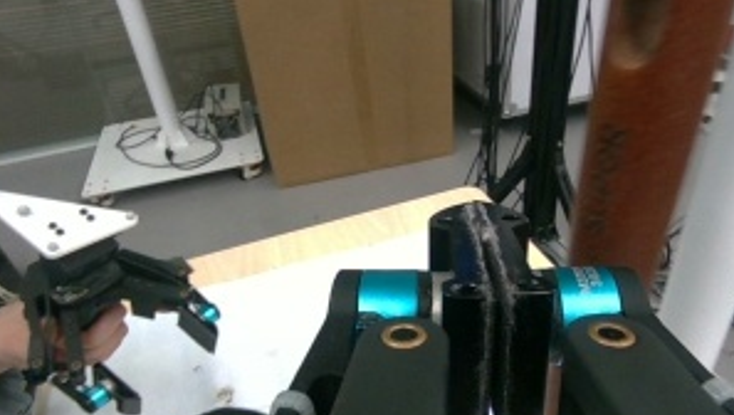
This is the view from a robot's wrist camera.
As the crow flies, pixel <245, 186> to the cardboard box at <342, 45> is 0.67 m.
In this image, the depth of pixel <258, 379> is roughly 0.55 m.
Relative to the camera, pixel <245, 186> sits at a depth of 2.15 m.
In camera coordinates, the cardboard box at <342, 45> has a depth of 1.90 m.
